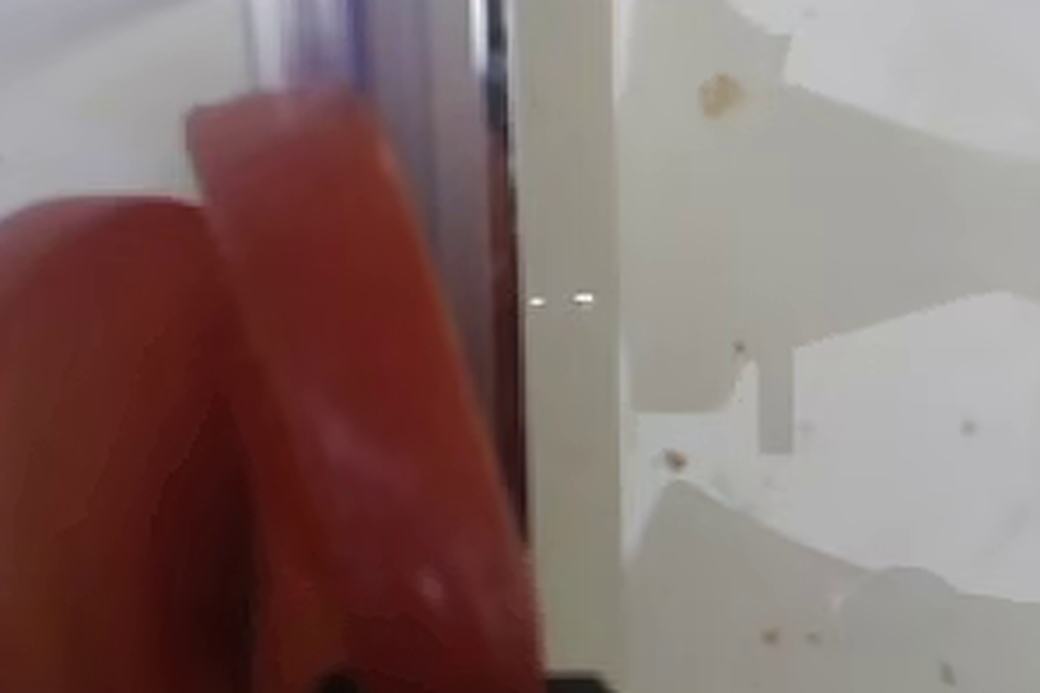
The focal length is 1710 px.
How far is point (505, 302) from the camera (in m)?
0.16
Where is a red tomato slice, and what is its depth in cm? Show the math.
Location: (386, 449)
Opposite edges: (299, 478), (486, 421)
Size in the image = sqrt((486 - 299)^2 + (478 - 421)^2) = 195 px
True size ≈ 1.2 cm
Depth = focal length * true size / size in the image = 1710 * 1.2 / 195 = 10.5 cm
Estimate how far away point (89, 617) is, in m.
0.11
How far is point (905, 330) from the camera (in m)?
0.16
